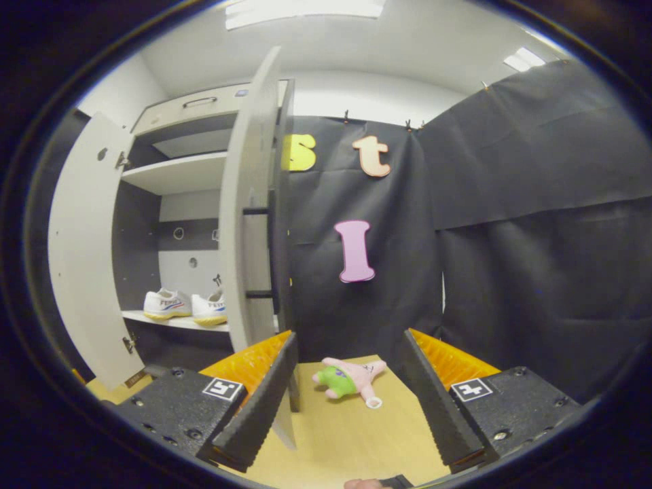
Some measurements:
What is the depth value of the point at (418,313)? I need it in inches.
38.2 inches
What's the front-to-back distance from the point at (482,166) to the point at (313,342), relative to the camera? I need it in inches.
9.2 inches
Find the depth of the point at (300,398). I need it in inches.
21.0 inches
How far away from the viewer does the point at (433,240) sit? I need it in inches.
38.9 inches
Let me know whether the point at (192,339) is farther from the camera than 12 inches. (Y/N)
Y
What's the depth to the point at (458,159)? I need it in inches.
31.1 inches
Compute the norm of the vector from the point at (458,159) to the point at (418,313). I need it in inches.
34.4 inches
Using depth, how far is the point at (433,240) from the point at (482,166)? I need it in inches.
19.0 inches
